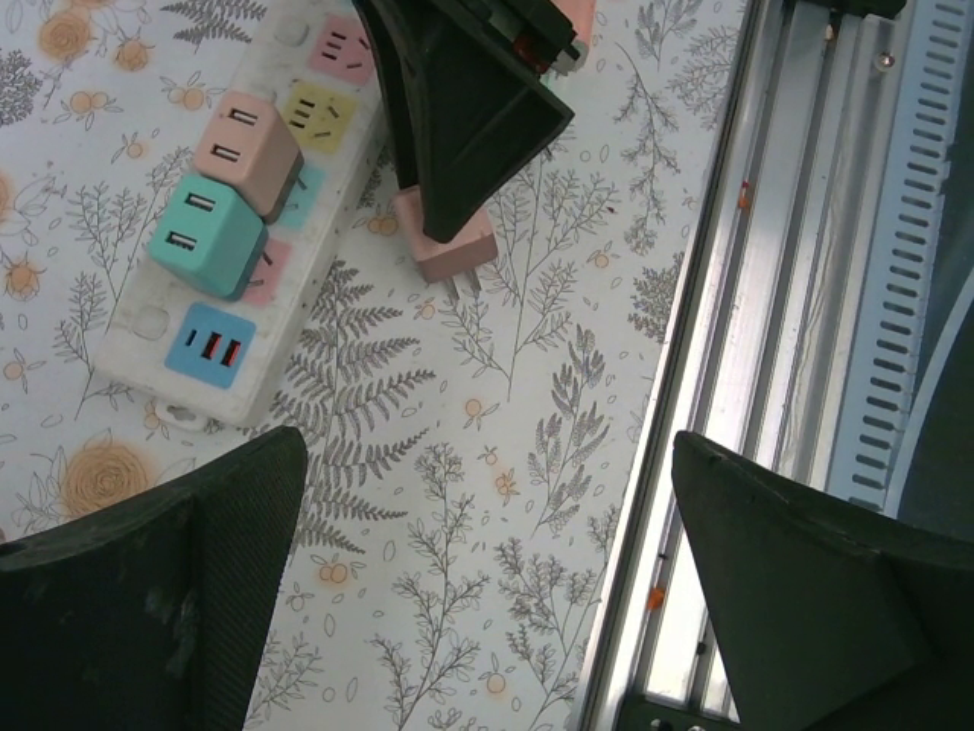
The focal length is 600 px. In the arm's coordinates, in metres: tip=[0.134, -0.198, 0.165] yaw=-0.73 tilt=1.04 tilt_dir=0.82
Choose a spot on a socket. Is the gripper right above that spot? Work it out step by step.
Socket: at (152, 322)
Spot straight below the gripper: (477, 456)
Offset right in the image ≈ -0.155 m
Offset up in the image ≈ 0.061 m
Image right, in the arm's axes = (cos(yaw), sin(yaw)) = (cos(-0.73), sin(-0.73)) = (0.745, -0.667)
Image up, in the arm's axes = (-sin(yaw), cos(yaw)) = (0.667, 0.745)
Move = offset right × image right + offset up × image up = -0.155 × (0.745, -0.667) + 0.061 × (0.667, 0.745) = (-0.075, 0.149) m
Target = tip + move = (0.134, -0.198) + (-0.075, 0.149) = (0.059, -0.049) m
Length of the move = √((-0.075)² + 0.149²) = 0.167 m
Lined up (within 0.02 m)? 0.167 ≥ 0.02, so no
